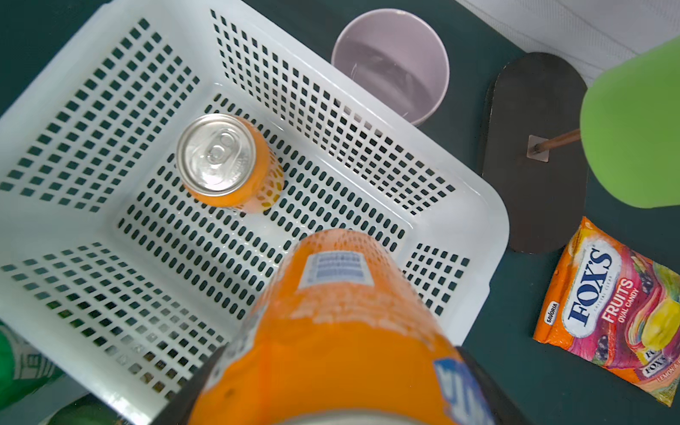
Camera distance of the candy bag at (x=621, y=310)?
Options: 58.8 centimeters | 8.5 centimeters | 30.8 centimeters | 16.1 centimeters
30.8 centimeters
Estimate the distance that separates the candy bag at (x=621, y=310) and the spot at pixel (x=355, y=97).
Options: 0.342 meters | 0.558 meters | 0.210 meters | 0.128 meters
0.342 meters
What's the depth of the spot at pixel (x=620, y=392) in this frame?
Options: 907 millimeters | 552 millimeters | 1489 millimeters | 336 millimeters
336 millimeters
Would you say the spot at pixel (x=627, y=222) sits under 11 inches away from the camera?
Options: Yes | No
No
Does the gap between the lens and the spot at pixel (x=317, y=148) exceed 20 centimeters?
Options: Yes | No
Yes
